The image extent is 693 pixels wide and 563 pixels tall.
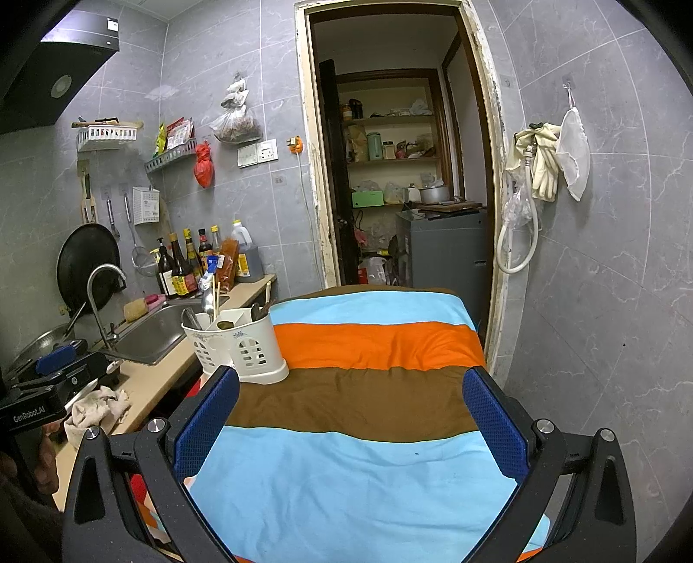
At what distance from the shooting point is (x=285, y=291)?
1112 mm

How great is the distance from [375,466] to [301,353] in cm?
29.7

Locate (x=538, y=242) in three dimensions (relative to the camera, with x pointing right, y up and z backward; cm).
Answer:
(72.1, 18.9, -81.2)

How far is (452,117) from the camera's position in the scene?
1.626m

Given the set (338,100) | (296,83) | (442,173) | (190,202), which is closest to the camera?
(296,83)

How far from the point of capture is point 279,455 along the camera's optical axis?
29.2 centimetres

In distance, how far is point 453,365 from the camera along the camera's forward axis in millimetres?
440

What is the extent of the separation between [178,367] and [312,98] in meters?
0.988

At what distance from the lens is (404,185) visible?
2128mm

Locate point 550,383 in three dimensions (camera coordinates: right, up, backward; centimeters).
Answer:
(74.1, -33.3, -73.1)

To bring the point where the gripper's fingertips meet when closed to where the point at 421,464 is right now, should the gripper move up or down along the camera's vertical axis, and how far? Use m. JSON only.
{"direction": "down", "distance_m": 0.171}

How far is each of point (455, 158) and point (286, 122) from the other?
1503 millimetres

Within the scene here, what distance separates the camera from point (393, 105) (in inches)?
73.21

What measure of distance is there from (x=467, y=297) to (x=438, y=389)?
3.860 ft

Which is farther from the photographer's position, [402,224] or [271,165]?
[402,224]

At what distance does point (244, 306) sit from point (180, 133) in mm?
800

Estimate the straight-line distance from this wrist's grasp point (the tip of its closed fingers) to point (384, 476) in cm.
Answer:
22.1

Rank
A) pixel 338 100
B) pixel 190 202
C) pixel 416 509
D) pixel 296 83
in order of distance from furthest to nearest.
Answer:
pixel 338 100 → pixel 190 202 → pixel 296 83 → pixel 416 509

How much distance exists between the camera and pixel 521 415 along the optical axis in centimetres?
6.9

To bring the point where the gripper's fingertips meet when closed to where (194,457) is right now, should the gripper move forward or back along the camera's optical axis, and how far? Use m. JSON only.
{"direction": "back", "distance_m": 0.065}

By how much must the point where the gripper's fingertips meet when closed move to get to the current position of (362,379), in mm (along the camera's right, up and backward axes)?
(22, -109, -303)

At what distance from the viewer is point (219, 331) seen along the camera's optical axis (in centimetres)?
40.5

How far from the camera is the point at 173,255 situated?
34.85 inches

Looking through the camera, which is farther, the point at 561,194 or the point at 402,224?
the point at 402,224

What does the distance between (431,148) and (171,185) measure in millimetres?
1947

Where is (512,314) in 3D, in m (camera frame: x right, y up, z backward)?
(0.720, -0.096, -1.014)

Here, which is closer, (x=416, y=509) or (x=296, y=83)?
(x=416, y=509)
